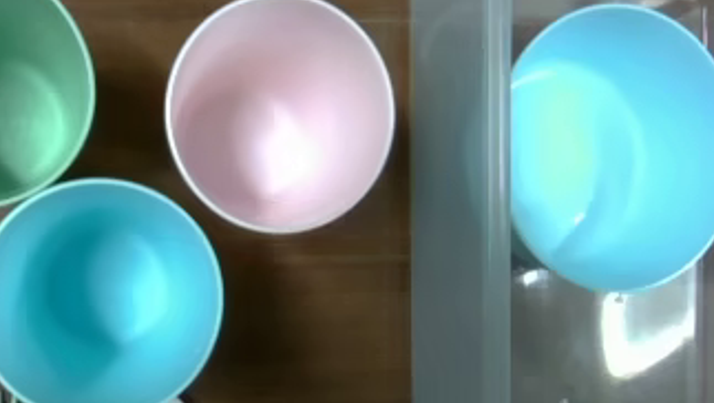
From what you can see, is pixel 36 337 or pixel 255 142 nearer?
pixel 36 337

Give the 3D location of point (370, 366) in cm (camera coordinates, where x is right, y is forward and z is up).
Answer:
(0.6, 32.9, -7.6)

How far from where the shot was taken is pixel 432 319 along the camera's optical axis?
317mm

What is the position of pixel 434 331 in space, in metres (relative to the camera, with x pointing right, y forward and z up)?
(0.033, 0.313, -0.056)

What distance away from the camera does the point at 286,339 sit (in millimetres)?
317

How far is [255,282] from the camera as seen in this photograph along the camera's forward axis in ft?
1.027

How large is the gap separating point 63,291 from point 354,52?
14.9 centimetres

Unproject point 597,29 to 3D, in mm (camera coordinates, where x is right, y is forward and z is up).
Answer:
(98, 318, 70)

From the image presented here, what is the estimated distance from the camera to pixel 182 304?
10.37 inches

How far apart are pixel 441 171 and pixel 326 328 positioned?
86mm

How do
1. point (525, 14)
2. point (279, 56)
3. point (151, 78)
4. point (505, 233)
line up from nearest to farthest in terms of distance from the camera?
point (505, 233) < point (279, 56) < point (151, 78) < point (525, 14)

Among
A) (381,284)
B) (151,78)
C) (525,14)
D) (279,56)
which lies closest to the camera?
(279,56)

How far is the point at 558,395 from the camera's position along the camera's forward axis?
360mm

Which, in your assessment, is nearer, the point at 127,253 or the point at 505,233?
the point at 505,233

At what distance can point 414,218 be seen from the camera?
33.8cm

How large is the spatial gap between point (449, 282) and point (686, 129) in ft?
0.437

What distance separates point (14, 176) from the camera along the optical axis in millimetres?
279

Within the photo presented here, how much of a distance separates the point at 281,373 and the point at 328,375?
0.072 feet

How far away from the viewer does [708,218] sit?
1.059ft

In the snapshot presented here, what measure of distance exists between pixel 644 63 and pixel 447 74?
0.327ft

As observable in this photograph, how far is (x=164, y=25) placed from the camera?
0.306 metres

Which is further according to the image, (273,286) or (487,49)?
(273,286)

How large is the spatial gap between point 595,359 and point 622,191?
0.279 ft
